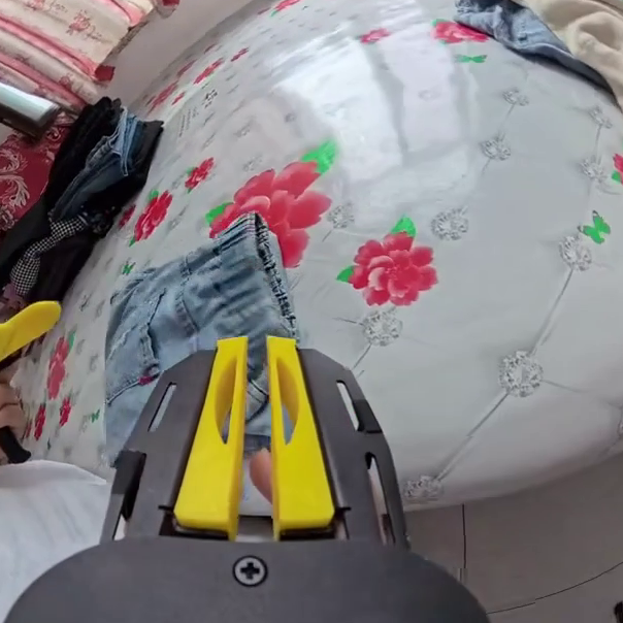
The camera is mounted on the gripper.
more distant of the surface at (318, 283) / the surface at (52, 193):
The surface at (52, 193)
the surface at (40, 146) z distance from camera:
91cm
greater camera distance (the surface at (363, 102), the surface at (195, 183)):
The surface at (195, 183)
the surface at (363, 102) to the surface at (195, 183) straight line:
32cm
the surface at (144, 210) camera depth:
58cm
